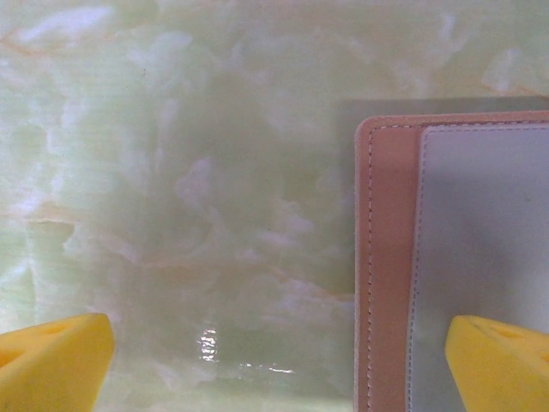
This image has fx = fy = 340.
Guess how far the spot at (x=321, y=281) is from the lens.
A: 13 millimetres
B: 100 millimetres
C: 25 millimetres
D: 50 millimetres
B

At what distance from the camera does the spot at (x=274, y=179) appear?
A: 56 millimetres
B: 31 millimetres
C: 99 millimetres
C

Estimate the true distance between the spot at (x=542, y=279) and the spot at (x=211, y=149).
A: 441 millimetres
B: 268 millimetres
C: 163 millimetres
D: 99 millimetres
D

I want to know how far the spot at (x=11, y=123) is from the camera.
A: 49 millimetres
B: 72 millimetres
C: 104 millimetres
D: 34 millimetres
C

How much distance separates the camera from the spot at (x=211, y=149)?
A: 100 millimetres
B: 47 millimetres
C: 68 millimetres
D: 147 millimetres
A

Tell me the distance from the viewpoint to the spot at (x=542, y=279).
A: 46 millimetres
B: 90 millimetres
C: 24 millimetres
B

